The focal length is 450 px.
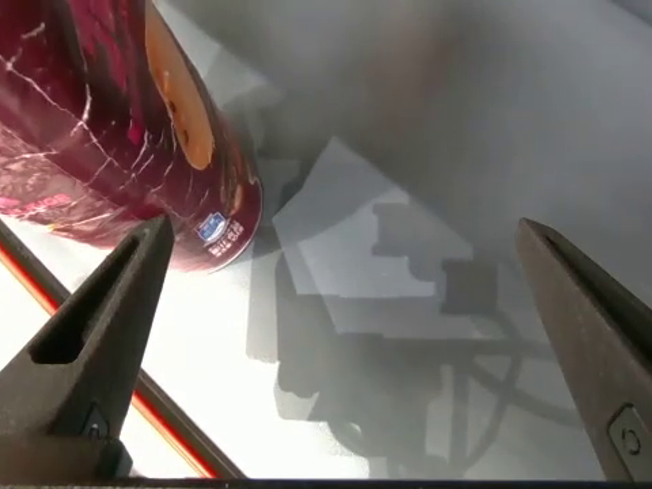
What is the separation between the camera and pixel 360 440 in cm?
19.4

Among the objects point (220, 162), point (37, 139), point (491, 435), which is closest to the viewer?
point (37, 139)

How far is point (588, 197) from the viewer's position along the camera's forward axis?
0.226 metres

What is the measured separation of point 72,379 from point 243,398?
139 mm

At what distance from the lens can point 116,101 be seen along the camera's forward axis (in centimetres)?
8.9

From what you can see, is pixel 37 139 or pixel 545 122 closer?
pixel 37 139

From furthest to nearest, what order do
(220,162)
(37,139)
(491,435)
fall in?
(491,435), (220,162), (37,139)

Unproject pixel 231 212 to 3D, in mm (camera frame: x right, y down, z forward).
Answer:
(-36, -12, 169)

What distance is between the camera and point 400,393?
0.656ft

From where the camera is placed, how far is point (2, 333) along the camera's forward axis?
0.204m

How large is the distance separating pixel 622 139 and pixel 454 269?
11.8cm

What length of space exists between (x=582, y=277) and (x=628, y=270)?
0.489ft

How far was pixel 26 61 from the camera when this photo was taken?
0.072 metres

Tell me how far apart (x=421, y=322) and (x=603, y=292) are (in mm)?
120

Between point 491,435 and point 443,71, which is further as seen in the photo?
point 443,71

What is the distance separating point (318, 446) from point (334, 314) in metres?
0.058

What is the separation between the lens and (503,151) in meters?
0.234

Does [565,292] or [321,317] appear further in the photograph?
[321,317]

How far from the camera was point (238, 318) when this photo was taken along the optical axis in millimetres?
209

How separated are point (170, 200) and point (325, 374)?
0.376 ft

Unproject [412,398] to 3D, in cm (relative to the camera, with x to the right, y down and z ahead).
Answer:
(3.9, 6.9, 19.9)

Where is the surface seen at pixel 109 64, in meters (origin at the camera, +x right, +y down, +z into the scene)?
(-0.042, -0.035, 0.085)

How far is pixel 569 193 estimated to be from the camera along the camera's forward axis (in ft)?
0.744
